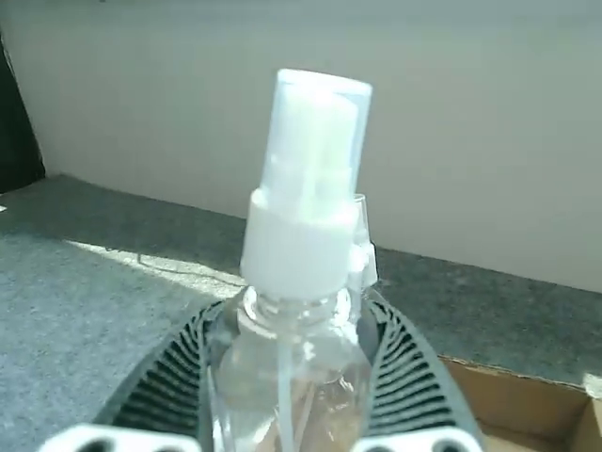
Q: How far off is the spot at (419, 83) from whoever took this picture? Report lengths in metres. Roughly is fine. Leave out the unit.
A: 0.35
Q: How far off is the spot at (416, 169) from whoever took this picture? Report lengths in metres. Roughly is fine. Leave out the unit.
A: 0.38
Q: How far off is the spot at (547, 276) from whoever took this picture? Report lengths in metres. Roughly is fine. Leave out the unit.
A: 0.37
